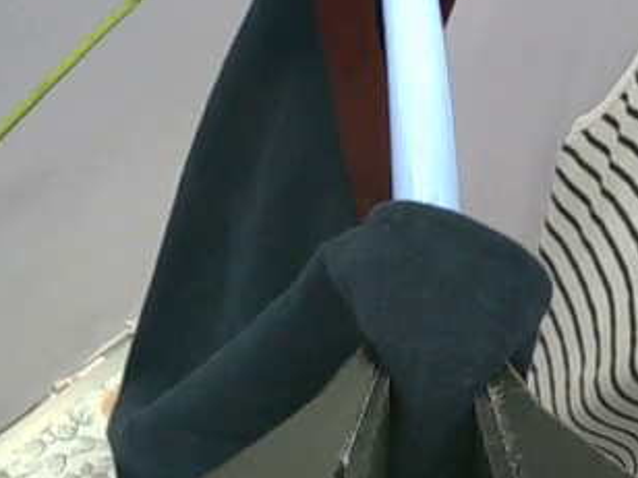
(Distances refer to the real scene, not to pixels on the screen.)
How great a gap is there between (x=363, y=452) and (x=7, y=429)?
647 mm

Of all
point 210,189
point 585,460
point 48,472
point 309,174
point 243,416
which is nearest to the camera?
point 585,460

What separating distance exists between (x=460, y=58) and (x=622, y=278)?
0.986 ft

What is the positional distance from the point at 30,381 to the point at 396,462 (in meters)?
0.62

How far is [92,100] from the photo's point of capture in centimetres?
60.3

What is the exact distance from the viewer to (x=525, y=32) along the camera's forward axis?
617 millimetres

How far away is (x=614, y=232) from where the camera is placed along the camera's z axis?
451 mm

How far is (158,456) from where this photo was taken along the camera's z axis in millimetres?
180

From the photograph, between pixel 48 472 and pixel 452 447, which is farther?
pixel 48 472

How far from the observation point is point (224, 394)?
16.4cm

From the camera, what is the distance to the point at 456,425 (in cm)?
11.4

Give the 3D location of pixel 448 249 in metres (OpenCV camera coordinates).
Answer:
(0.020, 0.002, 0.124)

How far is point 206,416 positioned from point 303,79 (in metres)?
0.10

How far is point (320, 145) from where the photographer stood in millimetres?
224

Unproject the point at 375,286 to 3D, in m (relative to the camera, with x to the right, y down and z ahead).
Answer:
(0.009, 0.007, 0.124)

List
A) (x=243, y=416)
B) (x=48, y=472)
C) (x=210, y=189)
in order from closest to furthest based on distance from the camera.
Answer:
(x=243, y=416) → (x=210, y=189) → (x=48, y=472)

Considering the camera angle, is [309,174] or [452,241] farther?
[309,174]

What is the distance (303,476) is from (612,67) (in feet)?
1.85

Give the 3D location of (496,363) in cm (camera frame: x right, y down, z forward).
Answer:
(2.6, 1.9, 11.9)

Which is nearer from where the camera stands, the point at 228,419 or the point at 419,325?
the point at 419,325

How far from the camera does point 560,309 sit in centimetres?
49.9

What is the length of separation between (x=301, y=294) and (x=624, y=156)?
354 mm

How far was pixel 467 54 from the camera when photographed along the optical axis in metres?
0.67
